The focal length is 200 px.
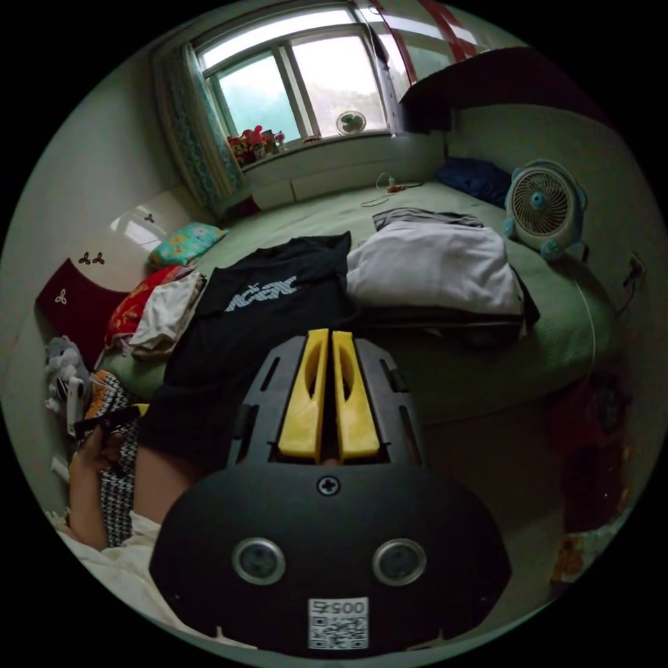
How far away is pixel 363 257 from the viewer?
34.7 cm

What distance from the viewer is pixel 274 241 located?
857 millimetres

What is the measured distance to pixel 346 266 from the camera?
522mm

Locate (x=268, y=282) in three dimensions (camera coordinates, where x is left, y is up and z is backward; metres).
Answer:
(0.220, 0.181, -0.594)

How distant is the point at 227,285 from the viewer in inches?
25.63

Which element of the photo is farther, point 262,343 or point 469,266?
point 262,343

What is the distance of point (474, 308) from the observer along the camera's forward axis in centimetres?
26.3

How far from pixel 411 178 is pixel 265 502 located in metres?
2.102

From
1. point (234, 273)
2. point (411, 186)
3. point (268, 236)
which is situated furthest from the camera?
point (411, 186)

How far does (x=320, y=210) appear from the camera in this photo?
3.658ft

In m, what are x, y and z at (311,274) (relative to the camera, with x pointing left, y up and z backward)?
(0.075, 0.187, -0.547)

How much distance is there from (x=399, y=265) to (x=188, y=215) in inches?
84.61

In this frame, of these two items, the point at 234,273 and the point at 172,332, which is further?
the point at 234,273

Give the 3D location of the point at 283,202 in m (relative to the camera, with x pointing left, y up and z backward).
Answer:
(0.523, 1.325, -1.600)

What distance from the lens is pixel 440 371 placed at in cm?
30.3

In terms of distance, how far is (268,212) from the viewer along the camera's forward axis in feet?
4.905

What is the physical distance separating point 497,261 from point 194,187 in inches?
95.61

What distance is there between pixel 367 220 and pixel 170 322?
87.0cm

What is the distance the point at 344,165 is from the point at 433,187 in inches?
31.78

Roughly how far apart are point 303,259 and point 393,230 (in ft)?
1.177

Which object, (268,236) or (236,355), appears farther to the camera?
(268,236)

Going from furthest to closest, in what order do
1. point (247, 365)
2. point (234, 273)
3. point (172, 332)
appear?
point (234, 273) → point (172, 332) → point (247, 365)

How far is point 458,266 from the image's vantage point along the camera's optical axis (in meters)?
0.280
